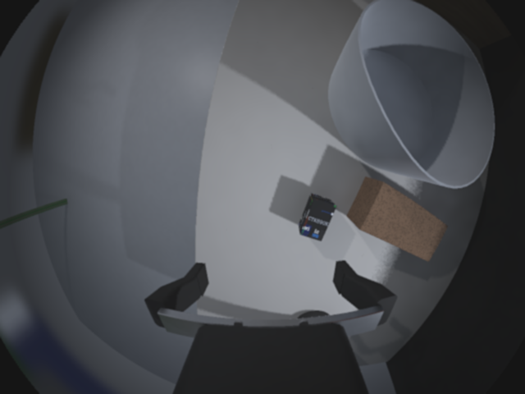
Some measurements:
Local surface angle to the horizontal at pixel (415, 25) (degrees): 90 deg
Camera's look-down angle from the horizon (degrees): 76 deg
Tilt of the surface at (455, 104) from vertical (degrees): 1 deg
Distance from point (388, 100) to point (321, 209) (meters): 0.236 m
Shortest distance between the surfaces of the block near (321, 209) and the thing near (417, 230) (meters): 0.040 m
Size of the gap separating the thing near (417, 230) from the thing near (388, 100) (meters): 0.019 m
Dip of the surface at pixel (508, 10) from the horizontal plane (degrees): 90 deg
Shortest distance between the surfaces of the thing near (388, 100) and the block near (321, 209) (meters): 0.087 m
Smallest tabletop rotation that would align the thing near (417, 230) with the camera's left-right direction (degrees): 22 deg
